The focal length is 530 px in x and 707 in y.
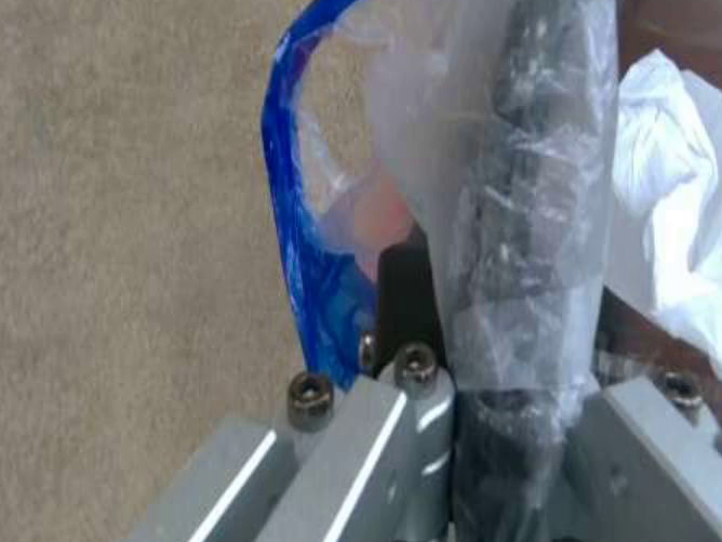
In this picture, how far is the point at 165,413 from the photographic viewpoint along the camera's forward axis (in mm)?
400

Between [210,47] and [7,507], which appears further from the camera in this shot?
[210,47]

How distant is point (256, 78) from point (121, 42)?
0.341 feet

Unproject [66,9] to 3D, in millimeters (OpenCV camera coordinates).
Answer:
(-226, -152, 417)

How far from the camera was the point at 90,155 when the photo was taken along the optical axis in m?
0.409

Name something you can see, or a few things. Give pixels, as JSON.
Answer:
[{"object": "white tissue", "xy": [694, 226]}]

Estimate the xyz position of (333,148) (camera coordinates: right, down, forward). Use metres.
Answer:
(-0.022, -0.078, 0.446)

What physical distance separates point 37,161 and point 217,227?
13.1cm

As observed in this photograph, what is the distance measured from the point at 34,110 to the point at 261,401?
23.3 centimetres

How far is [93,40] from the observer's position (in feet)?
1.371

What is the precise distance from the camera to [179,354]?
0.406m

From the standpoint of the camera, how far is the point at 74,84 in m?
0.412

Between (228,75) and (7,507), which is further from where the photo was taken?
(228,75)

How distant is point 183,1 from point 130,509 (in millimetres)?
294

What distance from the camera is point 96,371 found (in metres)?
0.395

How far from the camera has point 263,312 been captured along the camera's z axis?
42.1 centimetres

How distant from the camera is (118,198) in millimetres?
410
